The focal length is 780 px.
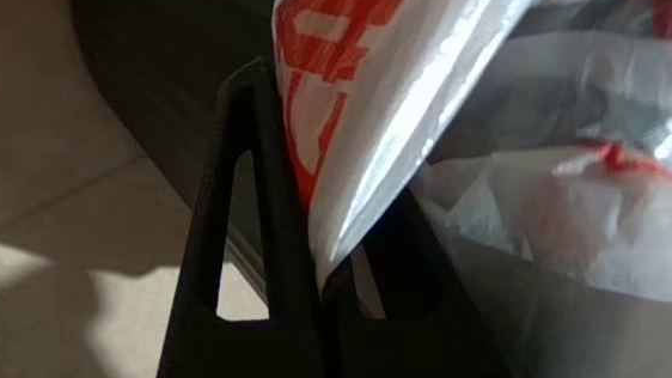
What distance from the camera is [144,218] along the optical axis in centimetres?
37.4

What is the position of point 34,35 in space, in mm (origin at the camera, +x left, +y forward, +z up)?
(129, 314, 65)

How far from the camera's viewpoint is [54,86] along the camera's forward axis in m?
0.33

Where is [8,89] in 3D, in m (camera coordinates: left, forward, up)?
(0.140, 0.315, 0.043)

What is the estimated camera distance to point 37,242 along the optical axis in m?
0.34

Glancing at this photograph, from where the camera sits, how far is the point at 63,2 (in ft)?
1.03

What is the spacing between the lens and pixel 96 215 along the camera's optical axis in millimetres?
358

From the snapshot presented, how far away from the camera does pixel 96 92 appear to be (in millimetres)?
334

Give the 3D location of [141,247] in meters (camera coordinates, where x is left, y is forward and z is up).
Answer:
(0.096, 0.378, -0.028)

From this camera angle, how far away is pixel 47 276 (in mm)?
354

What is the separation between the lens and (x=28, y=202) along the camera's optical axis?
33.6 cm

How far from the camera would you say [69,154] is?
34.1 cm
